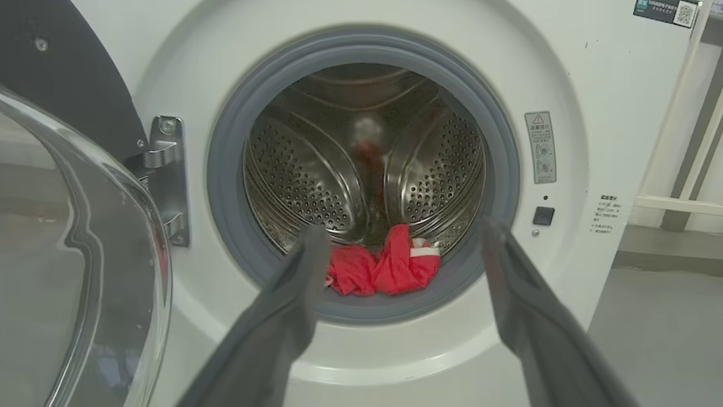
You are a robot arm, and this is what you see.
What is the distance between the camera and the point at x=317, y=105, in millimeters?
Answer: Close to 693 mm.
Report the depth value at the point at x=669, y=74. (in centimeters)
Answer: Estimated at 34.5 cm.
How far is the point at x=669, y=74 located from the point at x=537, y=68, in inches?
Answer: I get 5.2 in.
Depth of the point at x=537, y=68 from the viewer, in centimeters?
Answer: Close to 35.8 cm.
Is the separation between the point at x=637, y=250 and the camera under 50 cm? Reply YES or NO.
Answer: NO.
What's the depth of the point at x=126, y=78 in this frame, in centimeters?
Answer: Depth: 34.9 cm.
